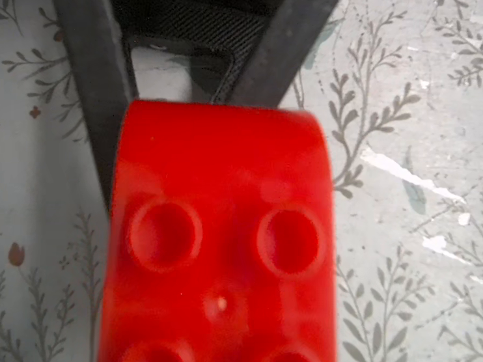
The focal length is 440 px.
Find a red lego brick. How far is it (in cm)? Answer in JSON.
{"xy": [219, 338], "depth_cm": 6.4}
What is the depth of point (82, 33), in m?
0.095
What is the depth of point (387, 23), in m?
0.183
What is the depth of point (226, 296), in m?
0.065
